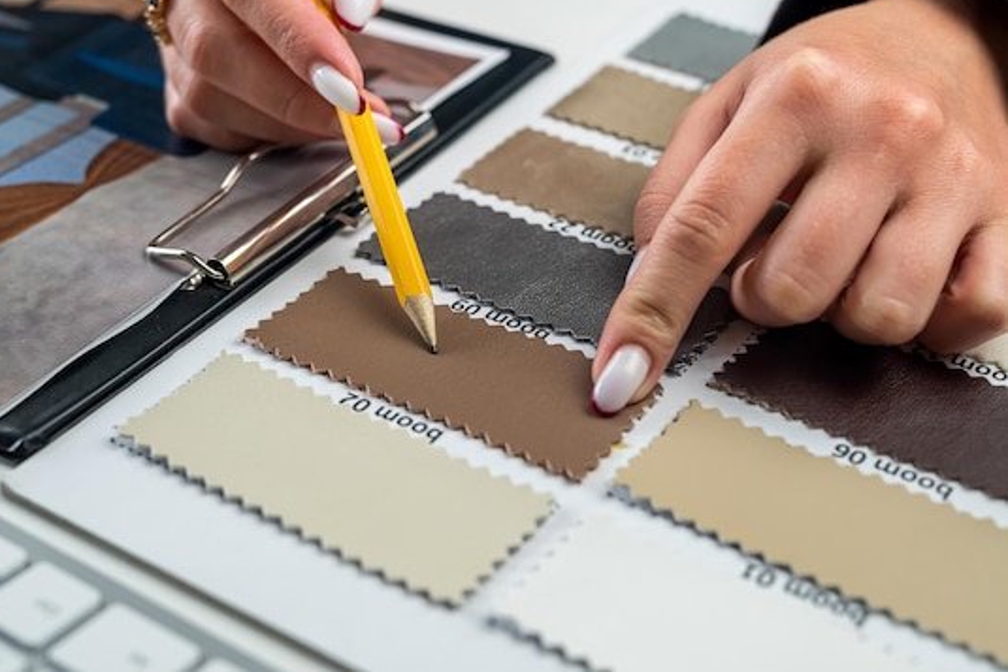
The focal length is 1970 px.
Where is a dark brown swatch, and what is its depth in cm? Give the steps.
Location: (451, 379)
Edges: (281, 311), (620, 435)
Span in the image = sqrt((620 - 281)^2 + (435 - 311)^2) = 361 px
Real span ≈ 7.3 cm
Depth = focal length * real span / span in the image = 1970 * 7.3 / 361 = 39.8 cm
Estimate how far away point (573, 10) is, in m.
0.553
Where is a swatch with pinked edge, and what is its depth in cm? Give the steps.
Location: (338, 479)
Edges: (153, 407), (515, 546)
Span in the image = sqrt((515 - 153)^2 + (546 - 407)^2) = 388 px
Real span ≈ 7.3 cm
Depth = focal length * real span / span in the image = 1970 * 7.3 / 388 = 37.1 cm
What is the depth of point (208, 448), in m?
0.379
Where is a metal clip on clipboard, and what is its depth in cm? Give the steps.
Location: (285, 219)
Edges: (149, 256), (436, 136)
Span in the image = sqrt((436 - 149)^2 + (256 - 136)^2) = 311 px
Real span ≈ 6.9 cm
Depth = focal length * real span / span in the image = 1970 * 6.9 / 311 = 43.7 cm
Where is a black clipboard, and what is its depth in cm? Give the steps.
Location: (251, 277)
Edges: (2, 452), (539, 51)
Span in the image = sqrt((539 - 2)^2 + (452 - 51)^2) = 670 px
Real span ≈ 14.0 cm
Depth = focal length * real span / span in the image = 1970 * 14.0 / 670 = 41.2 cm
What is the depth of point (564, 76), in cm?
51.2
